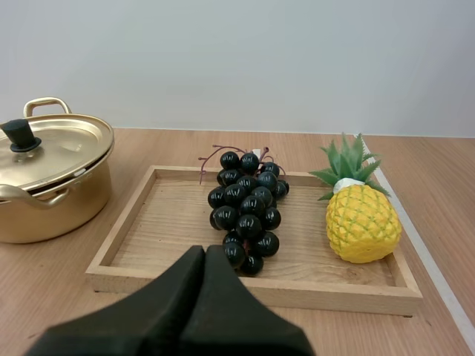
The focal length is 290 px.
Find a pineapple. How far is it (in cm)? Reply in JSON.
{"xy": [364, 225], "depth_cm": 22.1}
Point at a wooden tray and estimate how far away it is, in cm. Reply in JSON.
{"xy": [164, 219], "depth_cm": 30.1}
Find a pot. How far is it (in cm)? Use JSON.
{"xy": [55, 177], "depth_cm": 24.6}
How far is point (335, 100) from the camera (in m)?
0.442
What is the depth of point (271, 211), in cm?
25.3
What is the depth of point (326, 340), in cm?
20.9
